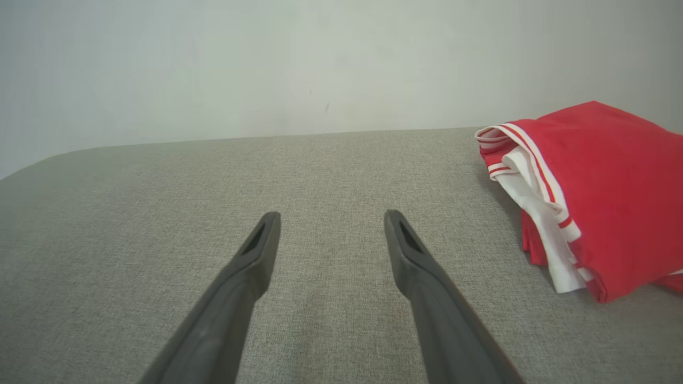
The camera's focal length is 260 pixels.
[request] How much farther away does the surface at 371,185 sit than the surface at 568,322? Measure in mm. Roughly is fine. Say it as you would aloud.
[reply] One hundred twenty-one millimetres
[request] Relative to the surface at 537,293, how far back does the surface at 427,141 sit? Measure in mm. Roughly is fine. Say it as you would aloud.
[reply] One hundred eighty-one millimetres
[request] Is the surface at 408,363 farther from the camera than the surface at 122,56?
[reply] Nope
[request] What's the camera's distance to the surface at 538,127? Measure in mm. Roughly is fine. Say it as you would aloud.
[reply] Two hundred nineteen millimetres
